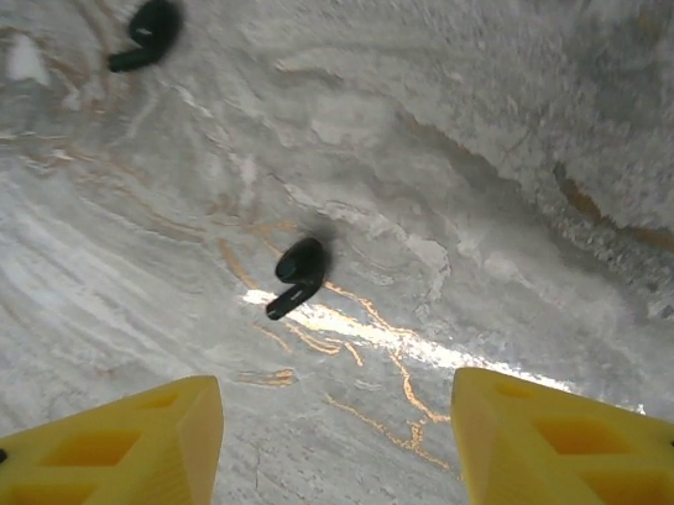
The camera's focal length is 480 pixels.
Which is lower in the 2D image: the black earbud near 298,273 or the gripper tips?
The gripper tips are lower in the 2D image.
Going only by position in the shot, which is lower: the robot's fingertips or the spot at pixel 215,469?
The spot at pixel 215,469 is lower in the shot.
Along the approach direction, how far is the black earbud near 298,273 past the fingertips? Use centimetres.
Roughly 4.6 cm ahead of the tips.
